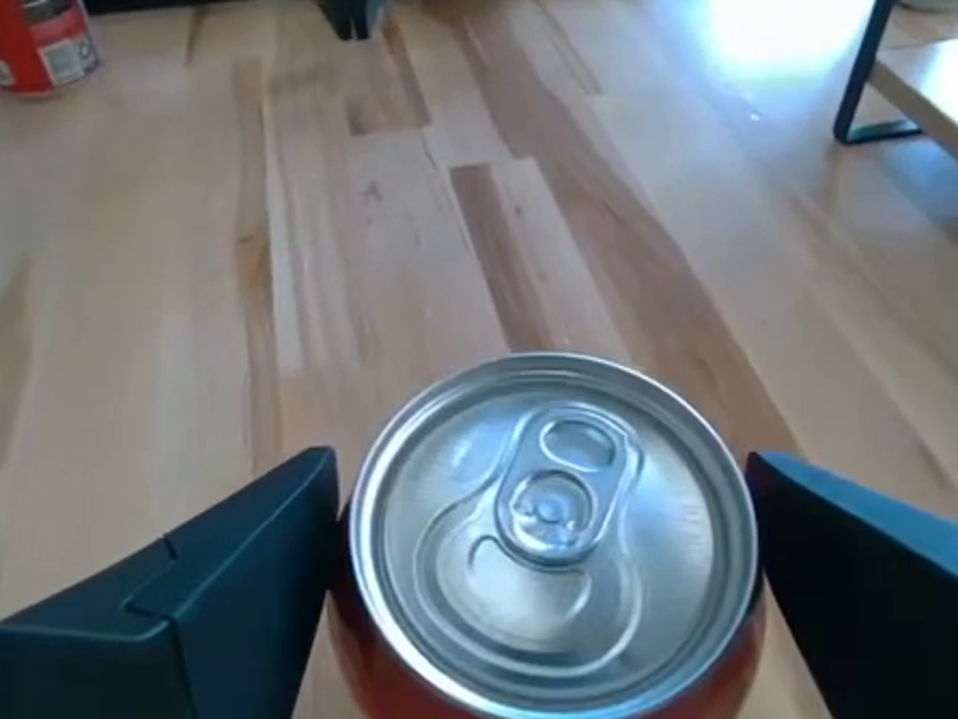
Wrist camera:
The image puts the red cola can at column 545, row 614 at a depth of 9 centimeters.
